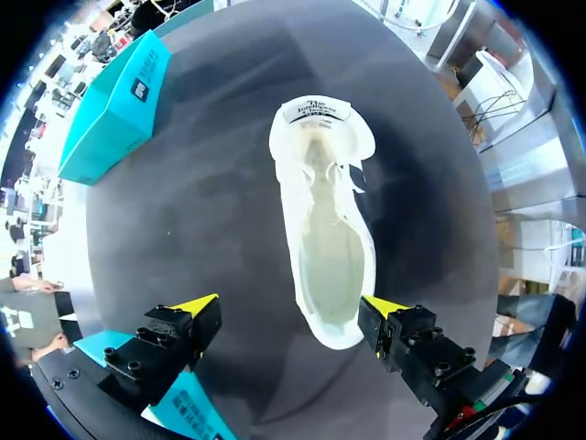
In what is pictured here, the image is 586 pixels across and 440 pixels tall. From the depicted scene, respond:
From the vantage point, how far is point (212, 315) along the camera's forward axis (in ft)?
0.292

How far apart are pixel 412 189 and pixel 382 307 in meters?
0.233

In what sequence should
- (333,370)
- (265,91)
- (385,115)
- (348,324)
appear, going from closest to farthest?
(348,324)
(333,370)
(385,115)
(265,91)

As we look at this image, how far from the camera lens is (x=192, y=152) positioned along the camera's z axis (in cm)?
28.5

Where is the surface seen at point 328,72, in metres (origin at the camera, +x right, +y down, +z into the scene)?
(0.068, -0.281, 0.274)

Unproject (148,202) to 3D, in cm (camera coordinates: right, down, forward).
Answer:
(-26.5, -4.2, 28.8)

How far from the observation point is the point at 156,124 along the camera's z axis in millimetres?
303

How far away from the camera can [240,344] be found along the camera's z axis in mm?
254

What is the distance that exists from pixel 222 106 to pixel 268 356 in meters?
0.427

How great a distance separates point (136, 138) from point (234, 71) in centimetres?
24.6

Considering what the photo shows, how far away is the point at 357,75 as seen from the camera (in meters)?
0.269

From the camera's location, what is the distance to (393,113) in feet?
0.845

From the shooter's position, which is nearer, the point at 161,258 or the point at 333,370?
the point at 333,370

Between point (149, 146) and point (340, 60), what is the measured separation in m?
0.425

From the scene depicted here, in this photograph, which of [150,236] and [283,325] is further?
[150,236]

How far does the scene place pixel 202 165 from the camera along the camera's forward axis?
28.1cm

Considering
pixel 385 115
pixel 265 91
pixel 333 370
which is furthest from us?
pixel 265 91

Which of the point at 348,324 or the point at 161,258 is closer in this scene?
the point at 348,324

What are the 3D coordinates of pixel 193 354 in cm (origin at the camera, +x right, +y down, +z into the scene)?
(-4.3, 5.7, 6.3)

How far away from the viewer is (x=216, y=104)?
0.289 metres

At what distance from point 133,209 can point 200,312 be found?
1.164ft

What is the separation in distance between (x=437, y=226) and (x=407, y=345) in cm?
26.5

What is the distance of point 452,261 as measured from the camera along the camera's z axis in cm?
23.1
